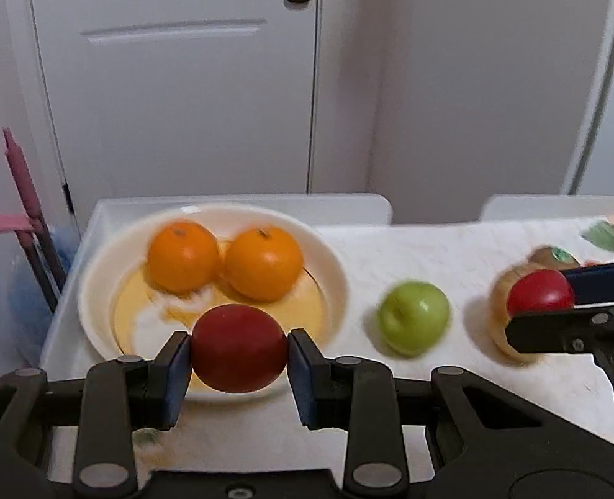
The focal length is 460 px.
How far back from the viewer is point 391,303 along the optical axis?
323mm

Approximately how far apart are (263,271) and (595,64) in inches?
18.66

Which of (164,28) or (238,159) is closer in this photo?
(164,28)

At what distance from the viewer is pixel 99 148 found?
124.0 cm

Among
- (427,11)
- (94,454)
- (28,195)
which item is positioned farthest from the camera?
(427,11)

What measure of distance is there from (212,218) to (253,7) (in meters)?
0.896

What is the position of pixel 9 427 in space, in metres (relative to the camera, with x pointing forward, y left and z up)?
(0.066, 0.052, -0.033)

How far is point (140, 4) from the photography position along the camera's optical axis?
1012 mm

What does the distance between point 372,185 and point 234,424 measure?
121.0 cm

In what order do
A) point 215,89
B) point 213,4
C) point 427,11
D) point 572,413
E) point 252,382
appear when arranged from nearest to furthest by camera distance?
point 252,382 → point 572,413 → point 427,11 → point 213,4 → point 215,89

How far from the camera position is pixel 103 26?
1029 mm

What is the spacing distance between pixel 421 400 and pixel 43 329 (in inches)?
35.92

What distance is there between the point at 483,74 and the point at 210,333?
75.1cm

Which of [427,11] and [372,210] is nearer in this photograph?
[372,210]

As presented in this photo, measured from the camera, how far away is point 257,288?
0.337 m

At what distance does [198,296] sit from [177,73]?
0.978m

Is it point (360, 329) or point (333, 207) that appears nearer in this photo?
point (360, 329)

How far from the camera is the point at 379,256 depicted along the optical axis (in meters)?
0.421

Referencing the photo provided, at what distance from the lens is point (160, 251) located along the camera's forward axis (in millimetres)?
336

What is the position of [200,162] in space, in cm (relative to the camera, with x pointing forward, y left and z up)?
(132.9, 31.2, 25.8)

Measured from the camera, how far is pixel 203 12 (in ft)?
3.474

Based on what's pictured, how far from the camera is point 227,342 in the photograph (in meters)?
0.142

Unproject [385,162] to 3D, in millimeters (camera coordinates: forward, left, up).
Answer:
(1296, -227, 245)
